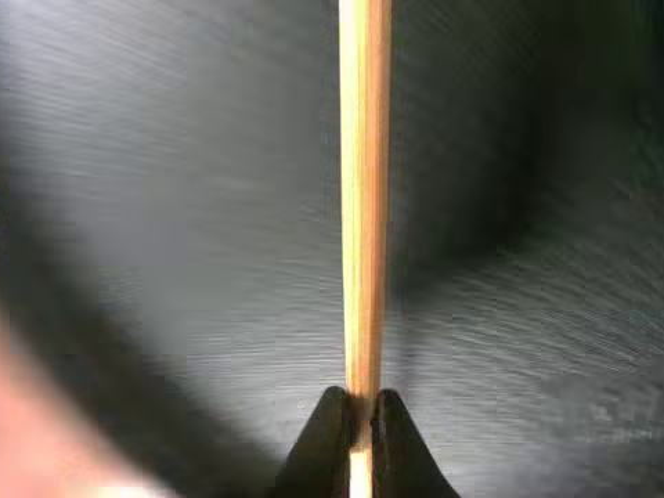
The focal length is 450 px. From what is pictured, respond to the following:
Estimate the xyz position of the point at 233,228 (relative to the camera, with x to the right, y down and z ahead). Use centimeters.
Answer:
(-2.4, -0.5, 11.2)

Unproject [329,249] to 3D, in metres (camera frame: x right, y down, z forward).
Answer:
(0.000, 0.000, 0.107)

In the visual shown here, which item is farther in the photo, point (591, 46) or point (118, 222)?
point (118, 222)

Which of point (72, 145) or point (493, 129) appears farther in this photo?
point (72, 145)

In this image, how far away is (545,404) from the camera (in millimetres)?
105

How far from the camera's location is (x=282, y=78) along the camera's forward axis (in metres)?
0.096

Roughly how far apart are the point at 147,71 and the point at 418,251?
7.3cm

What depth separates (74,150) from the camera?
0.115m

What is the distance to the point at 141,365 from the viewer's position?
0.438 feet

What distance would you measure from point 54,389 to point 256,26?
126 mm

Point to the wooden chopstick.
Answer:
(364, 208)

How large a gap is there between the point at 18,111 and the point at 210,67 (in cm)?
5.4

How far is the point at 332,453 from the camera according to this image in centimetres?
6.6

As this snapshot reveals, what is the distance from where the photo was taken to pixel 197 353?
0.417 feet

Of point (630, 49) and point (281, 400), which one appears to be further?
point (281, 400)

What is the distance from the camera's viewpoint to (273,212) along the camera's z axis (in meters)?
0.108

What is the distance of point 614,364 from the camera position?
0.097 m

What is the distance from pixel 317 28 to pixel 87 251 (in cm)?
8.4
